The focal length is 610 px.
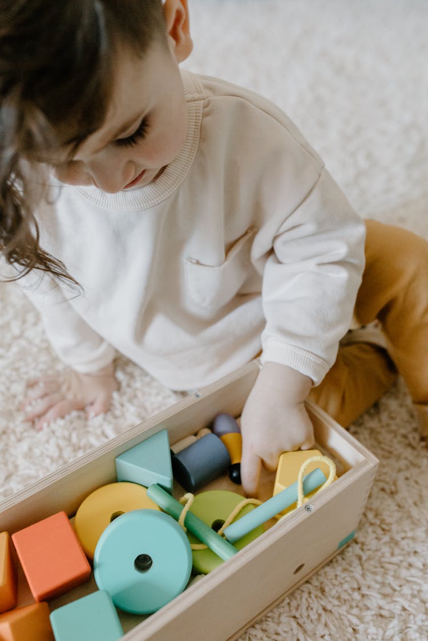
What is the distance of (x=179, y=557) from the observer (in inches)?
21.9

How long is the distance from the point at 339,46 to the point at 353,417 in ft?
3.46

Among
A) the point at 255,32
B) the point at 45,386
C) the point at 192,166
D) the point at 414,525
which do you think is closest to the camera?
the point at 192,166

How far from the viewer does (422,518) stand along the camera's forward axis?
2.39 feet

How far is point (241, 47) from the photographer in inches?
59.4

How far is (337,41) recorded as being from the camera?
151cm

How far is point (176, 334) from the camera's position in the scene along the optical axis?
2.51 feet

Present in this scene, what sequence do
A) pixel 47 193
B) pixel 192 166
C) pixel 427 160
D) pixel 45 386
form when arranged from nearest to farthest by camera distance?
pixel 47 193 → pixel 192 166 → pixel 45 386 → pixel 427 160

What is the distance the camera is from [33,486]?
58cm

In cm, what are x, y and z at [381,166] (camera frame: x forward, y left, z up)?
(117, -32, 30)

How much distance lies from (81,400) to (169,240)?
31 cm

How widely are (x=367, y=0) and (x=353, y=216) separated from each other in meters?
1.28

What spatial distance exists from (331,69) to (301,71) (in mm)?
71

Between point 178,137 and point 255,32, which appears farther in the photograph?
point 255,32

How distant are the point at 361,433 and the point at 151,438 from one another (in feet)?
1.07

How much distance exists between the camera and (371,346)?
0.88 m

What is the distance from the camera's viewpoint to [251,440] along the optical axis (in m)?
0.66

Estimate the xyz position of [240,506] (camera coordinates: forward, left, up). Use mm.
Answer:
(628, -27, -193)

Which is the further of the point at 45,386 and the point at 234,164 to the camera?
the point at 45,386

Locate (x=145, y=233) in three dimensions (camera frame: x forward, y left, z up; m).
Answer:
(0.64, 0.07, 0.09)

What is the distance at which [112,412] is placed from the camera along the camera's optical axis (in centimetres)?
86

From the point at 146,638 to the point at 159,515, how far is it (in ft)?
0.37
